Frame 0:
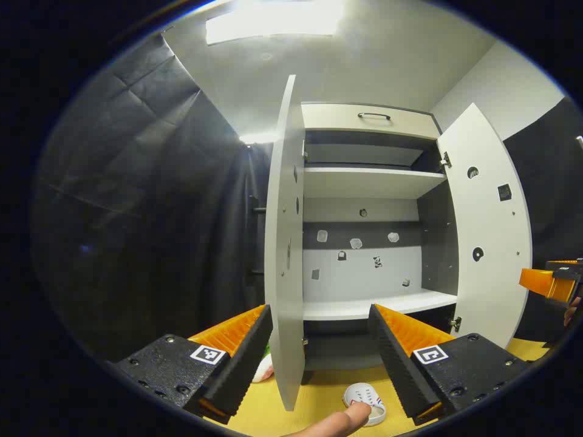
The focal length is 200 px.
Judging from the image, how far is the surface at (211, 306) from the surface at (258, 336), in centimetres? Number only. 84.3
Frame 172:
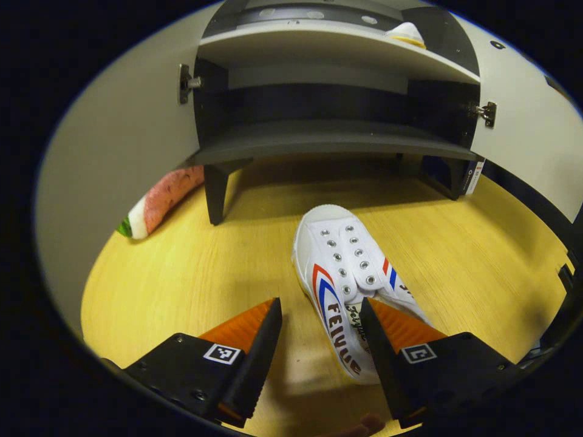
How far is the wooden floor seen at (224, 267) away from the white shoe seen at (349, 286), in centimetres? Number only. 14.4
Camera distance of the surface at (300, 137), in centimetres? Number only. 21.3
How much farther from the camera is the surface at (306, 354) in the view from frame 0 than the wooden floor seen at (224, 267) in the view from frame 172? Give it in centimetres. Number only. 22.6
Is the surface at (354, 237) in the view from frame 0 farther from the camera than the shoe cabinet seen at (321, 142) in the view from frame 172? yep
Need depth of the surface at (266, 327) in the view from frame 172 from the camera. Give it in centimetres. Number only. 10.7
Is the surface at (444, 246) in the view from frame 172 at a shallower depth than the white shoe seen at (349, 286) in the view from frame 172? nope
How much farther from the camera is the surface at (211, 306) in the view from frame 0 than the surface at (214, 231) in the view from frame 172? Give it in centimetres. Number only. 50.5
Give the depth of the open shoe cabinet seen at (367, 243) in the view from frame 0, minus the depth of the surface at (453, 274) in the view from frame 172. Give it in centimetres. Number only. 51.4
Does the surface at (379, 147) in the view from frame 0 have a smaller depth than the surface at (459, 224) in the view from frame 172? nope
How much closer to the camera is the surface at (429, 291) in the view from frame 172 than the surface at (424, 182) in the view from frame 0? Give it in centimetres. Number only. 37.5
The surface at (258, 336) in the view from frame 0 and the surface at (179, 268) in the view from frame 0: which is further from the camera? surface at (179, 268) in the view from frame 0
